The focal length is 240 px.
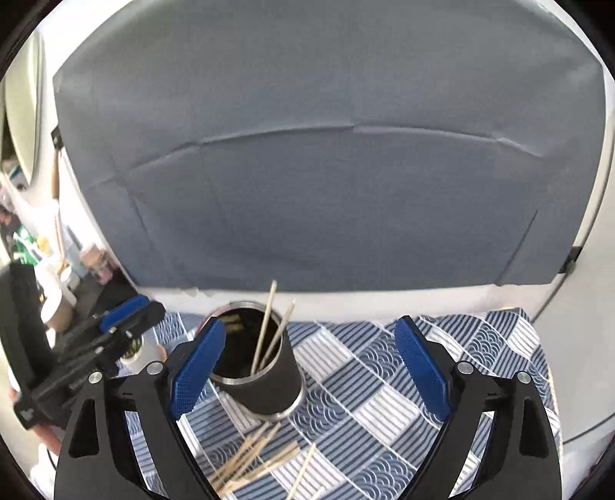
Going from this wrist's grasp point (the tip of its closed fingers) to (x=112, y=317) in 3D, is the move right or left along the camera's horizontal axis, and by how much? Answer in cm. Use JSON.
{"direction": "left", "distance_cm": 17.7}

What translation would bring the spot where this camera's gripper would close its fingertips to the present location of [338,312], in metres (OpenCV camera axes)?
(0.058, 0.068, 0.303)

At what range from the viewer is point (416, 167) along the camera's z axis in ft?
0.90

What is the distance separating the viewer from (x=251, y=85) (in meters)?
0.22

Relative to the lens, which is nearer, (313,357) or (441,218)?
(441,218)

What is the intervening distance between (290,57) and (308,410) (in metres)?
0.47

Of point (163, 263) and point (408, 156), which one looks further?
point (163, 263)

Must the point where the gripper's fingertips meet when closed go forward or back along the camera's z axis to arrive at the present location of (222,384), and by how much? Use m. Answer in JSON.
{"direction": "forward", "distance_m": 0.065}

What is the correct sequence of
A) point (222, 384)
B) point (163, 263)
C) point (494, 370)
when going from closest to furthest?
point (222, 384) → point (494, 370) → point (163, 263)

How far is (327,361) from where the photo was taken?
14.15 inches

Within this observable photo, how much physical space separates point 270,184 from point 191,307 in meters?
0.37

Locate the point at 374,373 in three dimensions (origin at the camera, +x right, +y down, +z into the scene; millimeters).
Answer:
(109, 187, 333)

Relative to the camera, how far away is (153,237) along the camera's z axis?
402 millimetres

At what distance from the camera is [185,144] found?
27.6cm

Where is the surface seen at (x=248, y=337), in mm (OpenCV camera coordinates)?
(-75, 105, 287)

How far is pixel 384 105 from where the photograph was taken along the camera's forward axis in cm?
22.7

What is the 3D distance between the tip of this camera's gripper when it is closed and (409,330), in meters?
0.06

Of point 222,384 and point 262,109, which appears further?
point 262,109

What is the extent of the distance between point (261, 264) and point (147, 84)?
0.36 m

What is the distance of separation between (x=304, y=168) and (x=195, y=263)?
293 mm

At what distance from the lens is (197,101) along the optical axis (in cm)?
23.6

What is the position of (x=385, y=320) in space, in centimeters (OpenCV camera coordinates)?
(14.5, 11.8, 40.5)

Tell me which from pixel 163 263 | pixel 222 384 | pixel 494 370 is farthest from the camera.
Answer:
pixel 163 263

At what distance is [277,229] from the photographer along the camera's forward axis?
362mm

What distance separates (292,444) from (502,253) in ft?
1.63

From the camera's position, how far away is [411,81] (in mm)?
200

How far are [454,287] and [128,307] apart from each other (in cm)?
53.6
